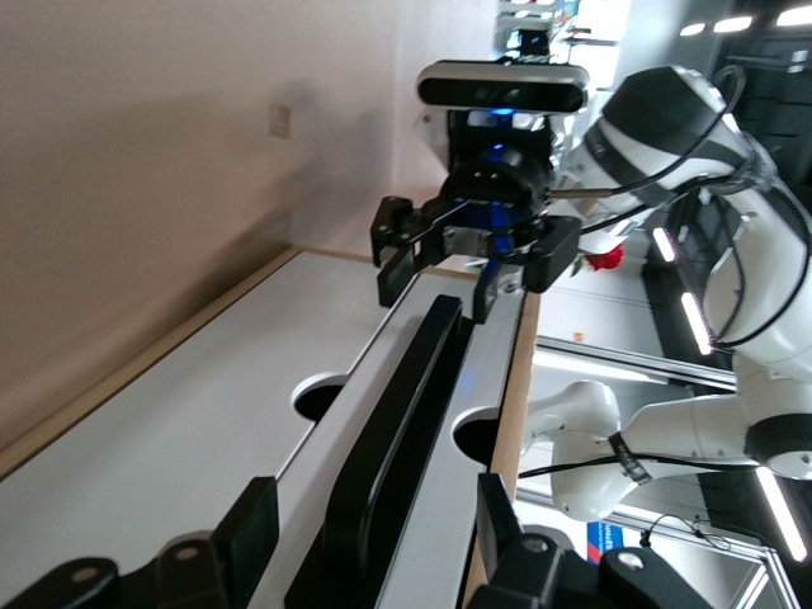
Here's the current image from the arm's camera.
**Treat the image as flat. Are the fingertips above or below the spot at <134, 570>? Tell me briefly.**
The fingertips appear above the spot at <134, 570> in the image.

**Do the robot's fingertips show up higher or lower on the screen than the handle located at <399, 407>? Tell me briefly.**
The robot's fingertips are lower in the photo.

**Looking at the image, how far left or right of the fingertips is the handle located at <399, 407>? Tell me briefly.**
0.2 in to the right or so.

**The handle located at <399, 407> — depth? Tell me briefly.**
7.9 in, roughly.

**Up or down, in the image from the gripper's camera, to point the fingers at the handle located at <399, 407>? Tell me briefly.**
Direction: up.

